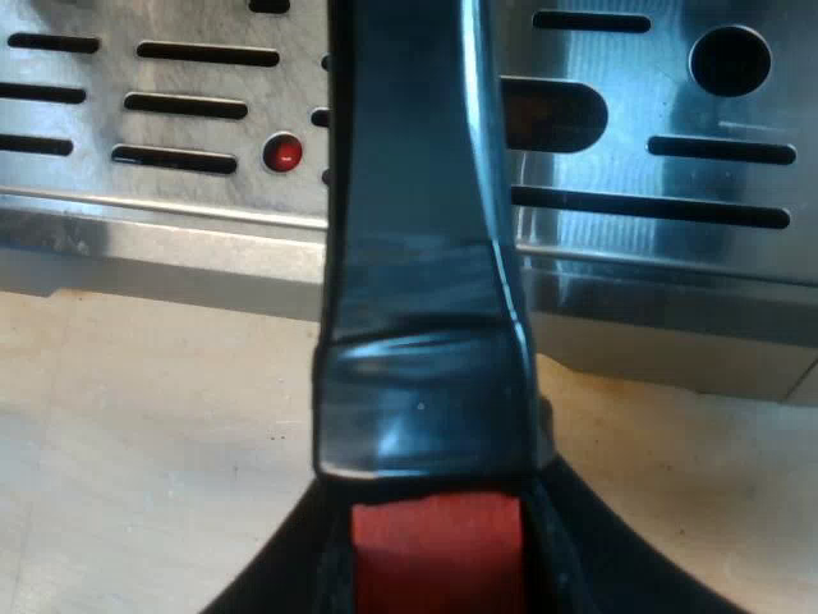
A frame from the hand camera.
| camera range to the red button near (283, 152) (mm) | 209 |
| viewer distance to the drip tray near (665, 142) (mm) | 191 |
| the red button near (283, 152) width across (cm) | 1.1 |
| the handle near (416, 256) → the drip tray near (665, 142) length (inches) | 4.8 |
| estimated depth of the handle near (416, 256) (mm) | 92 |
